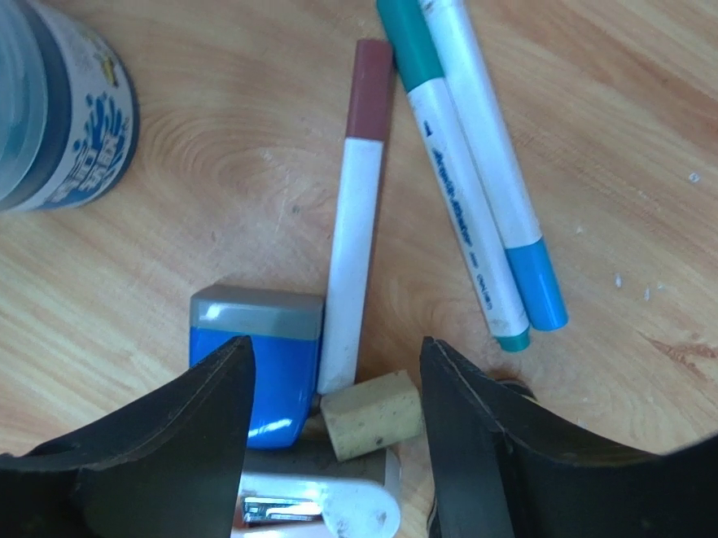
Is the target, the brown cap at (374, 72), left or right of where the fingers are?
right
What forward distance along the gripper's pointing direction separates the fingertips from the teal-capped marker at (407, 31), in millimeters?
80
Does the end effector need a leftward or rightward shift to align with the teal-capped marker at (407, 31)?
right
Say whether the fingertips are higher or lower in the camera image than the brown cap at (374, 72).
lower
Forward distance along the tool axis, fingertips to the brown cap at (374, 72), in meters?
0.077
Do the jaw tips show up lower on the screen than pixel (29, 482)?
no
